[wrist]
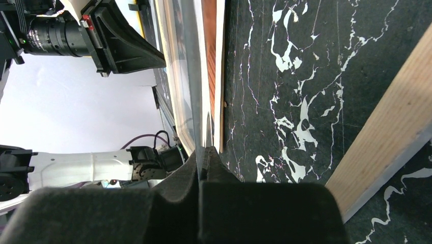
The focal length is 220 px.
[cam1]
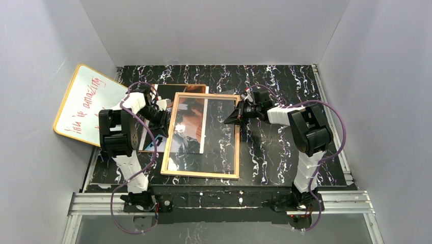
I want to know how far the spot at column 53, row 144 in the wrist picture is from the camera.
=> 0.756 m from the camera.
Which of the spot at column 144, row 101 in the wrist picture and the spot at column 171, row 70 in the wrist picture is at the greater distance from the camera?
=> The spot at column 144, row 101 in the wrist picture lies farther out.
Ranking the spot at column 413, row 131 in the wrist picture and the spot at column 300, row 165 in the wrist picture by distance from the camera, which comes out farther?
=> The spot at column 300, row 165 in the wrist picture is the more distant one.
